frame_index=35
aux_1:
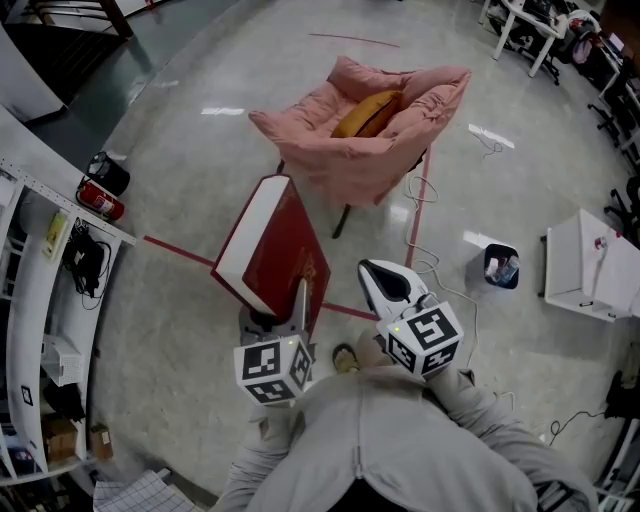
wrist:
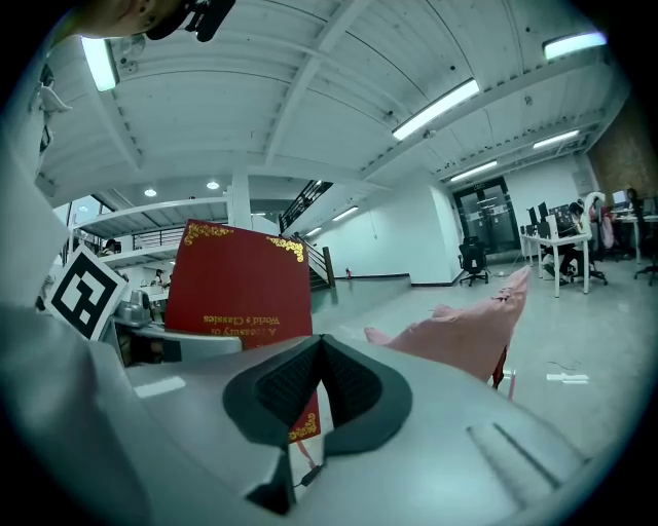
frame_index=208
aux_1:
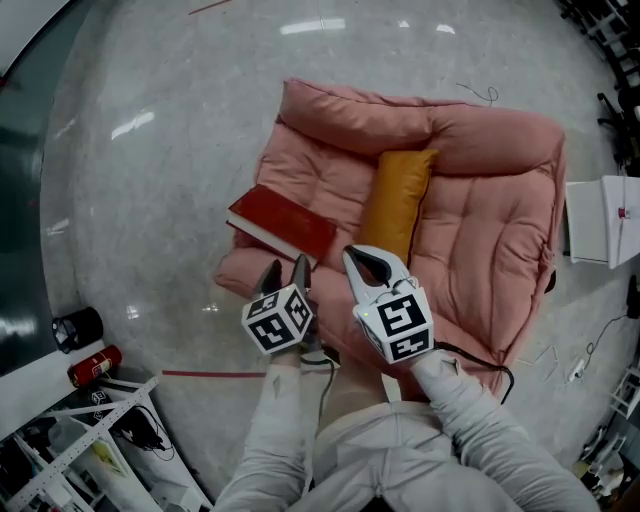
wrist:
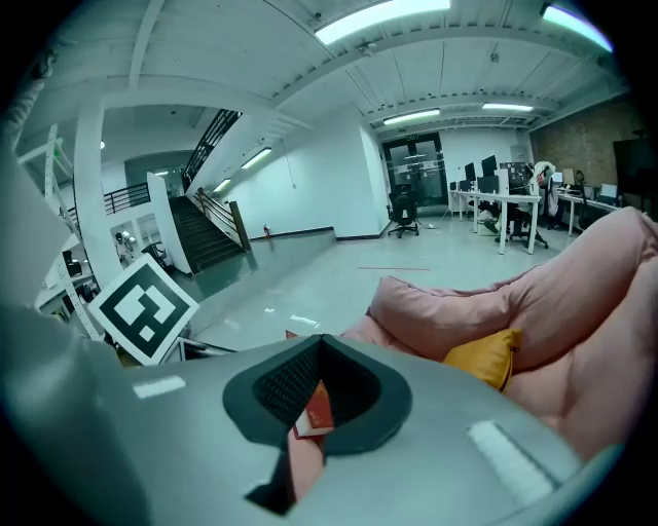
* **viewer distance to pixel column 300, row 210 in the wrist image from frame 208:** 12.9 ft.
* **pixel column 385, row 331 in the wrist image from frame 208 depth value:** 1.5 ft.
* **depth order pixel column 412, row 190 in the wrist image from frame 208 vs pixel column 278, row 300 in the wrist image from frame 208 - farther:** Pixel column 412, row 190 in the wrist image from frame 208.
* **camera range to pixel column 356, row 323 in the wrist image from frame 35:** 7.9 ft.
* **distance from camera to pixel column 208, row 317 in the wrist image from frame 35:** 0.5 ft.
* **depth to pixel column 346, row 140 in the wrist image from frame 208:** 9.1 ft.
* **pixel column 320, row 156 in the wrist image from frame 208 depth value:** 10.3 ft.
